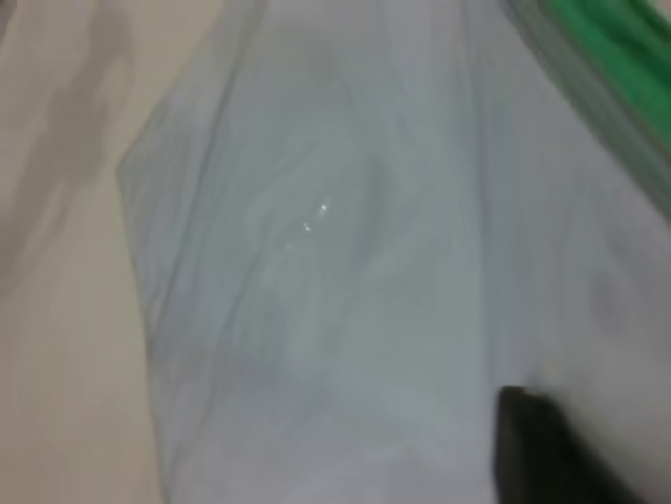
1. Camera distance of point 99,333?
334 millimetres or so.
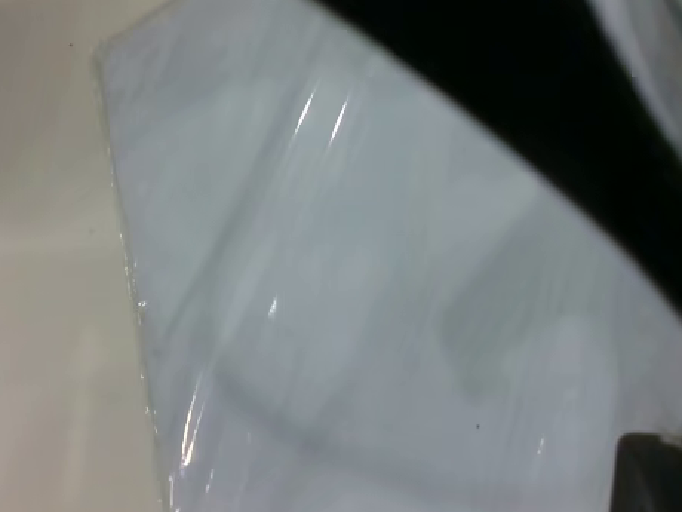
2. Camera distance of point 80,64?
360 millimetres or so.
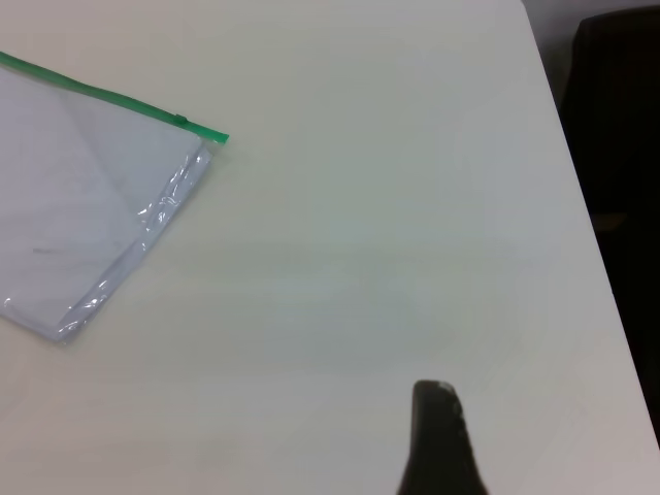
3. Camera distance of point 238,21?
692 millimetres or so.
